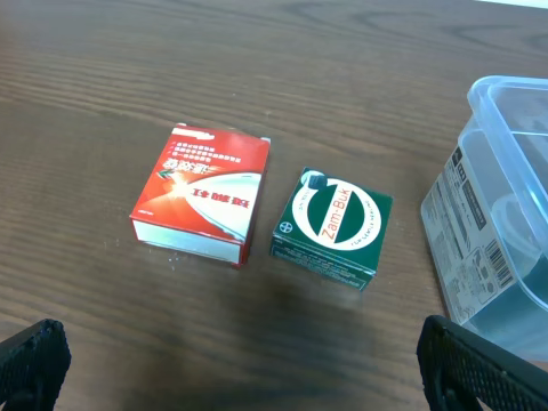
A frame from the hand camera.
Operator: To slide the container at pixel (509, 204) to the nearest side edge of the photo, which way should it move, right or left?
Robot: right
Operator: Seen through the back of a slide of this image, which side holds the container at pixel (509, 204), left or right?
Robot: left
